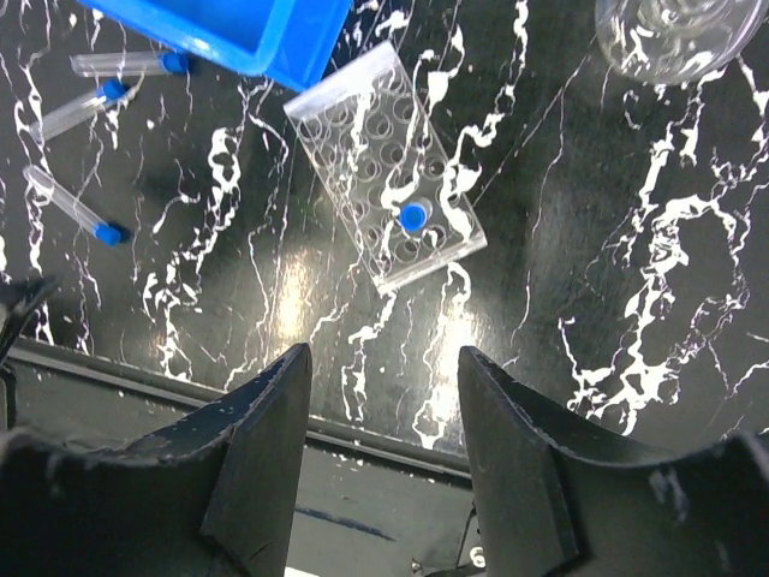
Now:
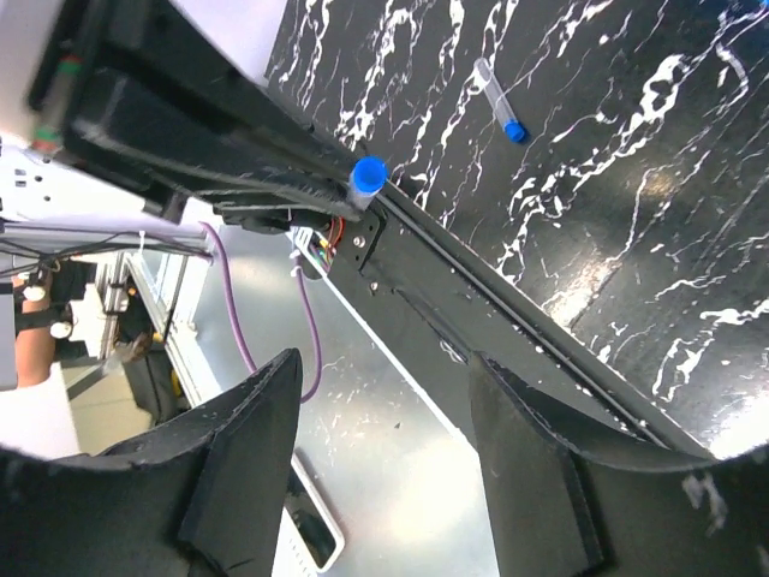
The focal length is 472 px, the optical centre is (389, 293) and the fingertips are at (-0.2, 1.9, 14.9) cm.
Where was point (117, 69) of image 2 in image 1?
out of view
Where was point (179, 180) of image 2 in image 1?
out of view
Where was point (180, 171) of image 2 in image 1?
out of view
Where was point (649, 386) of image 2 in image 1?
[343, 415]
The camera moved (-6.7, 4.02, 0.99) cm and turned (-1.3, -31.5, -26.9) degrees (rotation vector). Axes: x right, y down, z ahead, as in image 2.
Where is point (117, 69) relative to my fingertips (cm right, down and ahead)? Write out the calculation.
In image 1: out of view, so can't triangulate
Estimated depth ≈ 15.2 cm
Right of the camera ≈ -8.9 cm
Down from the camera ≈ -7.3 cm
Offset = (right, down, depth) - fingertips = (-8.9, -7.3, 15.2) - (-0.2, 1.9, 14.9) = (-8.7, -9.2, 0.3) cm
Would closing now pinch that exact spot? no
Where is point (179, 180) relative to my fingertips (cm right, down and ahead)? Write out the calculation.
In image 1: out of view, so can't triangulate
Estimated depth ≈ 19.4 cm
Right of the camera = (x - centre x) × depth / focal length = (179 - 389) × 19.4 / 472 = -8.6 cm
Down from the camera = (y - centre y) × depth / focal length = (180 - 293) × 19.4 / 472 = -4.6 cm
Offset = (right, down, depth) - fingertips = (-8.6, -4.6, 19.4) - (-0.2, 1.9, 14.9) = (-8.4, -6.5, 4.5) cm
Would closing now pinch that exact spot? no
